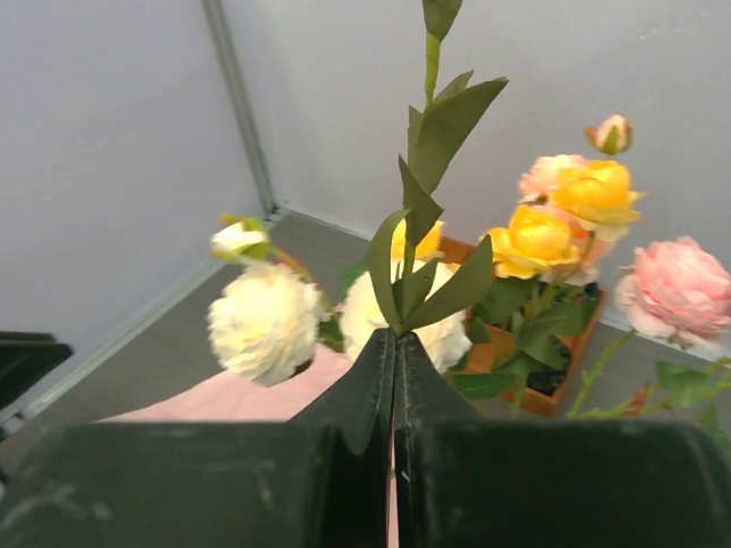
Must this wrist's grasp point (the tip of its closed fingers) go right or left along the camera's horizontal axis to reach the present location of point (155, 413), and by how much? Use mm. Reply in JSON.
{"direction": "left", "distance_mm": 333}

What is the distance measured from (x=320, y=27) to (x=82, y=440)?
3.012ft

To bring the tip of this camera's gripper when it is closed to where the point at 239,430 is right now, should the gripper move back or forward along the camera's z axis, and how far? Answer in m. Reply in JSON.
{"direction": "back", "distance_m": 0.114}

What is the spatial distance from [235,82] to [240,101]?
0.127ft

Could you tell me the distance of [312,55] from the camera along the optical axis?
89.0cm

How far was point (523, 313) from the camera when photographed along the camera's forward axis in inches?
15.14

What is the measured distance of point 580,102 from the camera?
26.01 inches

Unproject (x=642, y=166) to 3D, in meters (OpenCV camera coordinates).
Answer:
(0.387, -0.151, 0.661)

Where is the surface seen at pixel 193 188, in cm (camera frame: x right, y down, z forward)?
(-34.8, -17.4, 103.9)

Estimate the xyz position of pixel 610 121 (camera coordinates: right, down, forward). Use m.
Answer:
(0.186, -0.116, 0.361)

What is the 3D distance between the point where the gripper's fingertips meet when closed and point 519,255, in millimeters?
210

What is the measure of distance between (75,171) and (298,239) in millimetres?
423

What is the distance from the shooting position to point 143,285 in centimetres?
102.3

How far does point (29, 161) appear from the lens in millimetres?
785

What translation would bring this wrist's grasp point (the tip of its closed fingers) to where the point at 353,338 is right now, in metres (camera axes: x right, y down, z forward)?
(-0.015, 0.016, 0.128)

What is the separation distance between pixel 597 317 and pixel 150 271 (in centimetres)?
85.2

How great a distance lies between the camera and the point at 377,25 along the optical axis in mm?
779

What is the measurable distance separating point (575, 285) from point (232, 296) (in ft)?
0.839

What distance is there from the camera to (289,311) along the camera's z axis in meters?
0.281

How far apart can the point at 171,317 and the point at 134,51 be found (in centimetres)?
46.5

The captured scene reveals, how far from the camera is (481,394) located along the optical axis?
1.119 feet

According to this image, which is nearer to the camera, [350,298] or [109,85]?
[350,298]

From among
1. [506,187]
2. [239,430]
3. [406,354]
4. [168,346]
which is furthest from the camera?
[168,346]

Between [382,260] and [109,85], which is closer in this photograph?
[382,260]

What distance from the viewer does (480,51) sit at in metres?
0.708

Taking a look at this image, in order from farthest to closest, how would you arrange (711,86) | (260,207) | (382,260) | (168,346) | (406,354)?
1. (260,207)
2. (168,346)
3. (711,86)
4. (382,260)
5. (406,354)

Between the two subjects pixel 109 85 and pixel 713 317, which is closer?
pixel 713 317
